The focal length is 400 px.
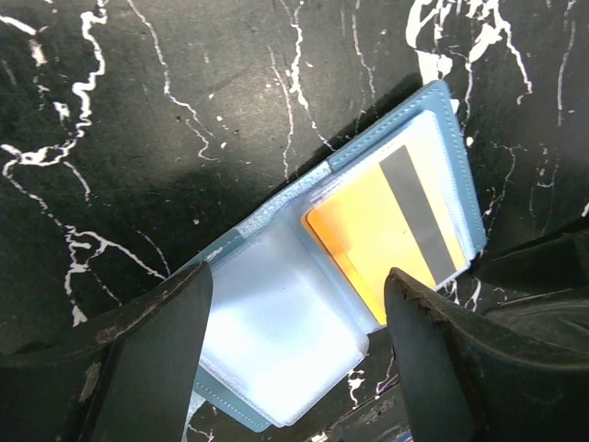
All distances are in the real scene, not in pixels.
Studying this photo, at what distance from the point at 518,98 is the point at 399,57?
0.268 ft

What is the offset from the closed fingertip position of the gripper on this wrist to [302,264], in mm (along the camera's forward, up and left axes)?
(20, 1, -3)

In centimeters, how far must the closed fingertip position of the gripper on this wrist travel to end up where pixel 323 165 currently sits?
4.3

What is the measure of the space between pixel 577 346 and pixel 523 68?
0.447 feet

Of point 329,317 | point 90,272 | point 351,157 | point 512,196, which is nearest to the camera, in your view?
point 90,272

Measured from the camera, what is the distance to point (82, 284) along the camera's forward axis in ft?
0.44

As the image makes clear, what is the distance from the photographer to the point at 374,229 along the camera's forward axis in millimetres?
171

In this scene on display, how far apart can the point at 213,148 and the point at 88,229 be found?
0.158 ft

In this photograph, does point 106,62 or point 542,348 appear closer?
point 542,348

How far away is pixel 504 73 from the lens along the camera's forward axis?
7.29 inches

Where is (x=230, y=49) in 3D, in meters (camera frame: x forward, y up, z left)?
(0.126, 0.054, 0.020)

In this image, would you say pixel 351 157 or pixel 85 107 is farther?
pixel 351 157

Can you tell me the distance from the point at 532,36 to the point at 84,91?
191 mm

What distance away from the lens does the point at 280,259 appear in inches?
6.43

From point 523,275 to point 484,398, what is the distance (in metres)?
0.19

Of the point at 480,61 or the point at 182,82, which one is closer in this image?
the point at 182,82

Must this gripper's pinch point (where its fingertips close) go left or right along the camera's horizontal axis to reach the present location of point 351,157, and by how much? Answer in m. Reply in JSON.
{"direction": "right", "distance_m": 0.022}

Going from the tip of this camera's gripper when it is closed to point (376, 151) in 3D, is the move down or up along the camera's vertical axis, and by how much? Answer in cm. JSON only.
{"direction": "up", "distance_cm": 4.6}

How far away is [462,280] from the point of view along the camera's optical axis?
0.24m

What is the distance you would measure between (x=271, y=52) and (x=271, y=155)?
0.04 metres

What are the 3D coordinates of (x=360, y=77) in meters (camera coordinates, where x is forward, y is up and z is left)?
(0.151, 0.054, -0.025)

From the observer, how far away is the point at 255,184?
0.492 feet

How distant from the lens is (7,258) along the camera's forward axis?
4.78 inches

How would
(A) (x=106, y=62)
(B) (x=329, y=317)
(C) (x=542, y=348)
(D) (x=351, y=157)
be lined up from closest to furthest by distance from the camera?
1. (C) (x=542, y=348)
2. (A) (x=106, y=62)
3. (D) (x=351, y=157)
4. (B) (x=329, y=317)

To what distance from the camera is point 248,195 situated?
150mm

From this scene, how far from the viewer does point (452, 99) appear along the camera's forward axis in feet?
0.58

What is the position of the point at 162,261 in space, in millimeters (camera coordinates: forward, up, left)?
(145, -15, 48)
